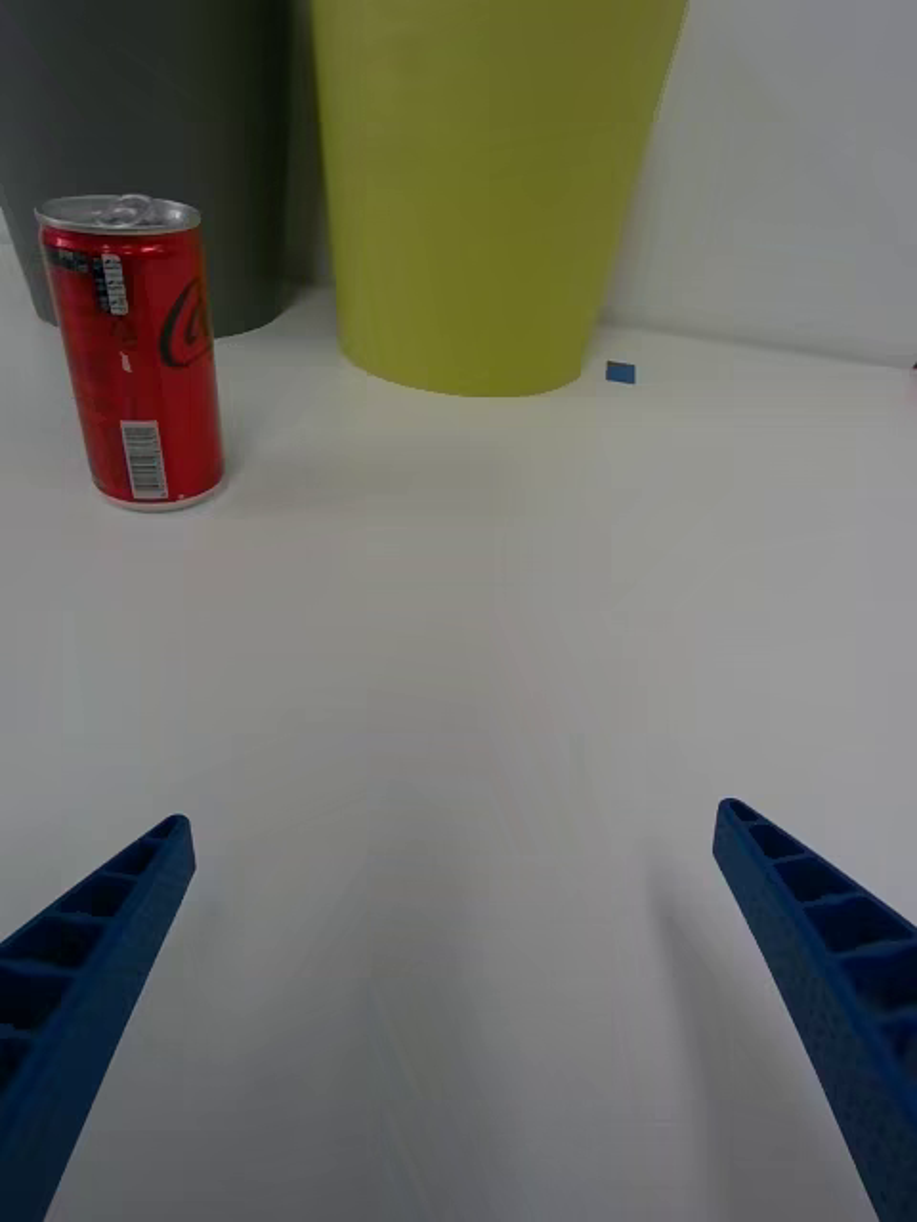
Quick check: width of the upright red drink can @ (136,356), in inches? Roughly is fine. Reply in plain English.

For the upright red drink can @ (136,356), the width is 2 in.

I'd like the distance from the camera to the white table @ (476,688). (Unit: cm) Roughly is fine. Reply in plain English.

The camera is separated from the white table @ (476,688) by 24 cm.

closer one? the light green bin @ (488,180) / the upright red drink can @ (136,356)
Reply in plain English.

Of the light green bin @ (488,180) and the upright red drink can @ (136,356), the one in front from the camera's view is the upright red drink can.

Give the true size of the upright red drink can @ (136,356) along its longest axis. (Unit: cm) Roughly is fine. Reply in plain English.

The longest visible dimension of the upright red drink can @ (136,356) is 11 cm.

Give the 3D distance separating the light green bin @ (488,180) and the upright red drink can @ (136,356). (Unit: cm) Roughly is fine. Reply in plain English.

Measured point to point, the light green bin @ (488,180) and the upright red drink can @ (136,356) are 20 cm apart.

